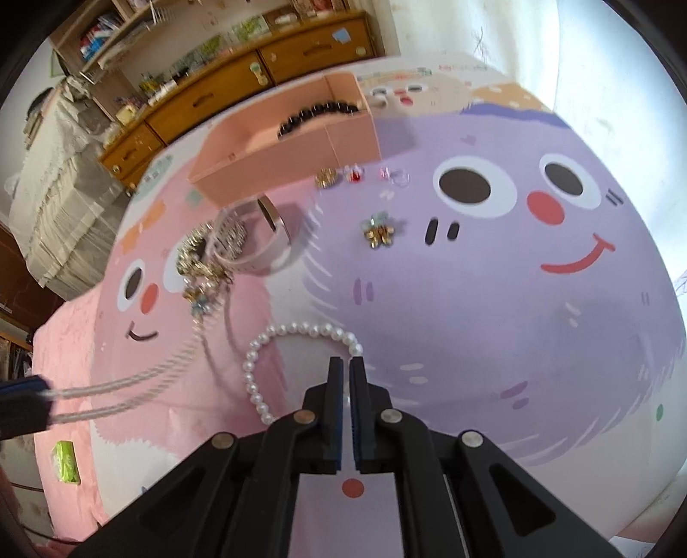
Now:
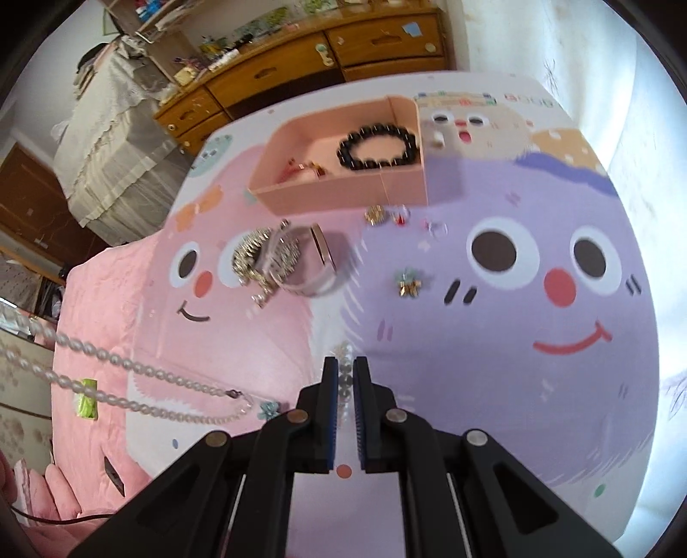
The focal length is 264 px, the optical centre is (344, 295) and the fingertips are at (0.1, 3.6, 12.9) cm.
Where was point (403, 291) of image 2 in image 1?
[374, 241]
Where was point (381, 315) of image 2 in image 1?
[354, 273]
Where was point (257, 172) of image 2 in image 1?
[196, 164]
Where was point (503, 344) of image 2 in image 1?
[507, 273]
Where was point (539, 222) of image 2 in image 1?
[502, 156]
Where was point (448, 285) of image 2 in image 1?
[425, 225]
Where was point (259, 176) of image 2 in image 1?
[198, 166]
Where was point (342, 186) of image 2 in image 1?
[286, 151]
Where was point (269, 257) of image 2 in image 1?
[213, 237]
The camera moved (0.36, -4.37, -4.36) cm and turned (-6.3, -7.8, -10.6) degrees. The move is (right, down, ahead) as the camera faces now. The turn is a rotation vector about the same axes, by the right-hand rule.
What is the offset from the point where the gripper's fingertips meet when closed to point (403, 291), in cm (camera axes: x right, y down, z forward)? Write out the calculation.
Same point in image 1: (374, 241)
Lens distortion: small
Corrected for the turn = (374, 241) rotated by (6.3, 7.8, 10.6) degrees = (425, 218)
Parallax in y = 218 − 291 = -73 px
Pixels from centre = 218 − 295 = -77 px
Depth = (focal length × move down − pixels from centre × move ahead) ÷ parallax = (264 × (-4.37) − (-77) × (-4.36)) ÷ (-73) = (-1153.68 − 335.72) ÷ (-73) = -1489.4 ÷ (-73) = 20.4 cm
Right of the camera = (x − centre x) × depth ÷ focal length = (403 − 344) × 20.4 ÷ 264 = 4.6 cm
Down from the camera = (y − centre y) × depth ÷ focal length = (291 − 295) × 20.4 ÷ 264 = -0.3 cm
From the fingertips = (right, down, depth) − fingertips = (4.6, -0.3, 20.4) − (0.1, 3.6, 12.9) = (4.5, -3.9, 7.5) cm
Between the fingers? no
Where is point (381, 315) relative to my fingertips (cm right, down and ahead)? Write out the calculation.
Same point in image 1: (354, 273)
Lens distortion: small
Corrected for the turn = (354, 273) rotated by (6.3, 7.8, 10.6) degrees = (397, 249)
Parallax in y = 249 − 315 = -66 px
Pixels from centre = 249 − 295 = -46 px
Depth = (focal length × move down − pixels from centre × move ahead) ÷ parallax = (264 × (-4.37) − (-46) × (-4.36)) ÷ (-66) = (-1153.68 − 200.56) ÷ (-66) = -1354.24 ÷ (-66) = 20.5 cm
Right of the camera = (x − centre x) × depth ÷ focal length = (381 − 344) × 20.5 ÷ 264 = 2.9 cm
Down from the camera = (y − centre y) × depth ÷ focal length = (315 − 295) × 20.5 ÷ 264 = 1.6 cm
From the fingertips = (right, down, depth) − fingertips = (2.9, 1.6, 20.5) − (0.1, 3.6, 12.9) = (2.8, -2.0, 7.6) cm
Between the fingers? no
